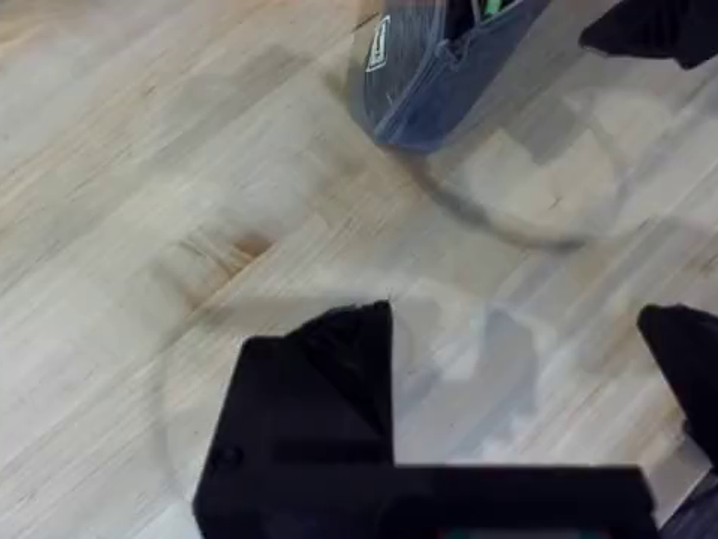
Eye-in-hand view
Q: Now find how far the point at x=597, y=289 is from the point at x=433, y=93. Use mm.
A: 205
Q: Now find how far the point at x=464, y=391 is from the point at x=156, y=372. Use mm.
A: 222
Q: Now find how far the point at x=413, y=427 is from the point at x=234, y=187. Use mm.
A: 221
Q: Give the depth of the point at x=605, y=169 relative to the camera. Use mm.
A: 442
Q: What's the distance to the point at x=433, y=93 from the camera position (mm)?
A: 367
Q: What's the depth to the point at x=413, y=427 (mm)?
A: 399
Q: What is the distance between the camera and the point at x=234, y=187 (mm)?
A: 412
